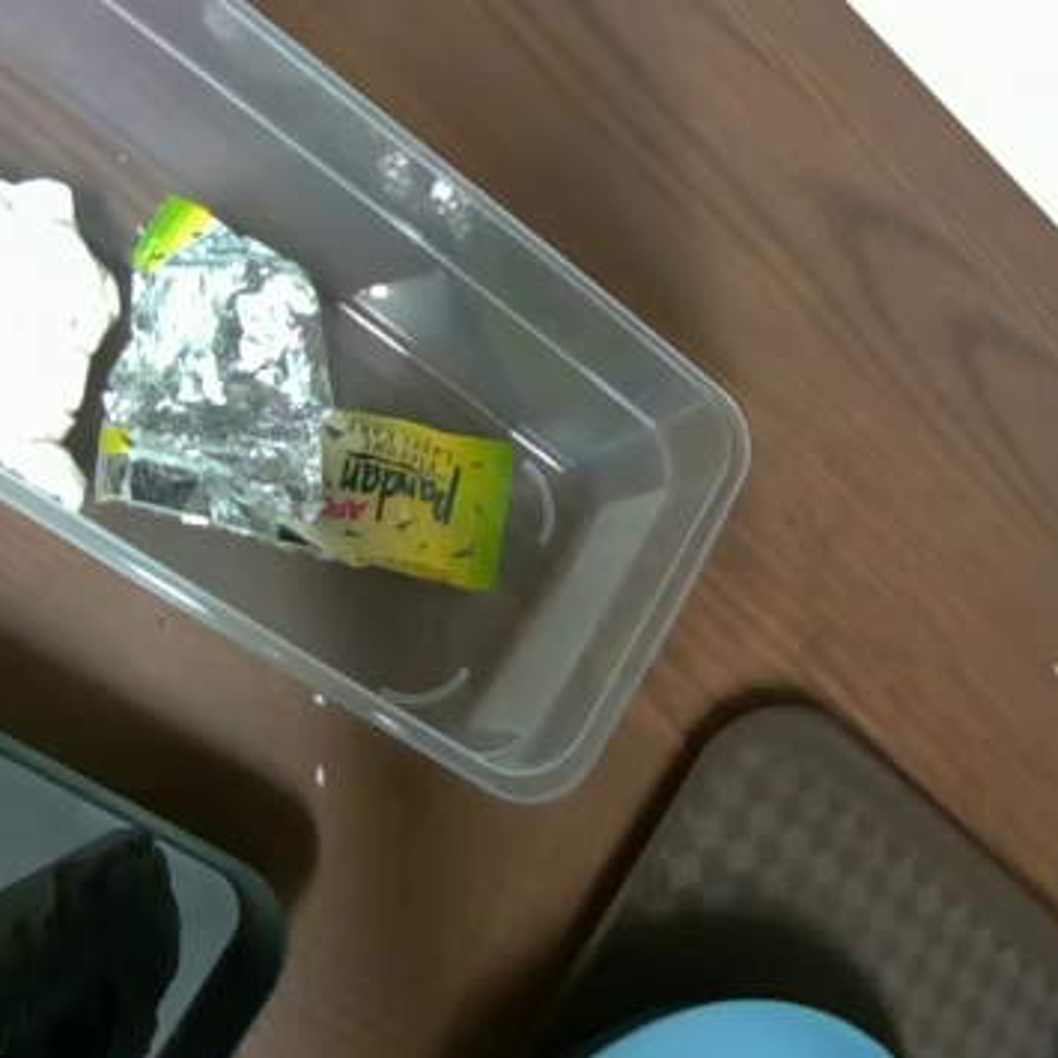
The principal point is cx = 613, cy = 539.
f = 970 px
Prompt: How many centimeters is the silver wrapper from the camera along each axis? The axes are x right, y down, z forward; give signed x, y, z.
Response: (-11.8, -5.0, 29.0)

